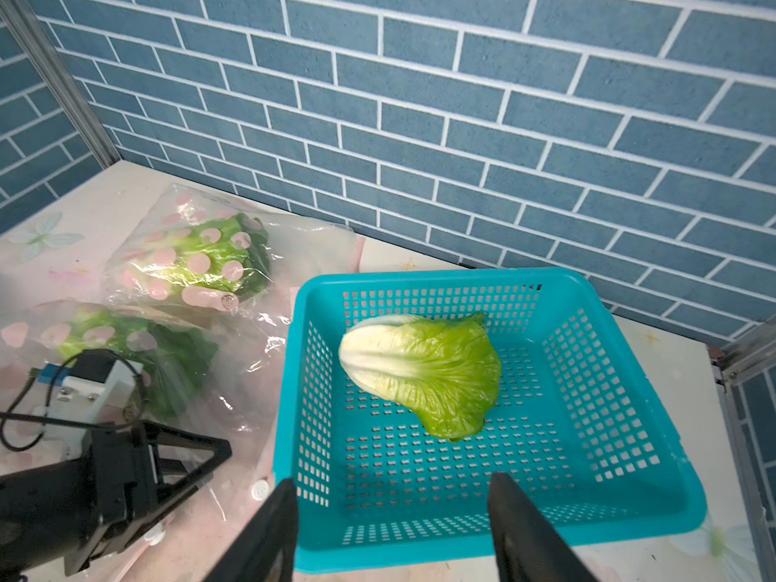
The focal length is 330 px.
1. left or right for the teal basket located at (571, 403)
To bring the tool in line with the teal basket, nudge it right.
2. What is the remaining forward travel for the fingers to reach the teal basket?
Projected onto the approach axis, the distance from the fingertips to the teal basket comes to 24.4 centimetres.
